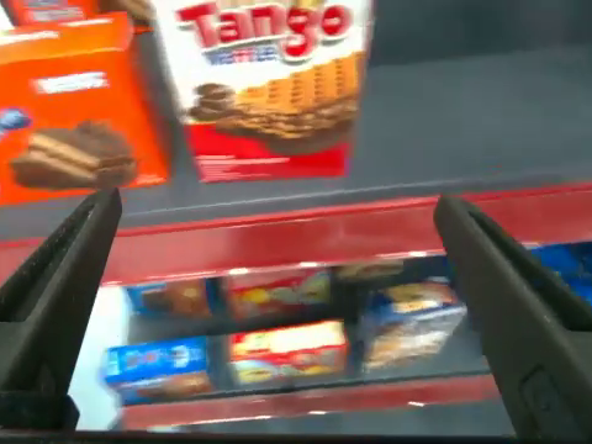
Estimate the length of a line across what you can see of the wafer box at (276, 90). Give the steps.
Actual size ≈ 9.8 cm
Edges: (174, 90), (359, 90)
Size in pixels = 359 - 174 = 185 px
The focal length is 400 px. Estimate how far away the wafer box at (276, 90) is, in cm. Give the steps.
Distance from the camera = focal length · actual size / size in pixels = 400 · 9.8 / 185 = 21.2 cm
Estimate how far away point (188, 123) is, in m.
0.235
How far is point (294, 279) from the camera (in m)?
0.593
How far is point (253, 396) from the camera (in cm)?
57.3
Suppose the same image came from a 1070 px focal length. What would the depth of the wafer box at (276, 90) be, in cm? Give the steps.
Distance from the camera = focal length · actual size / size in pixels = 1070 · 9.8 / 185 = 56.7 cm
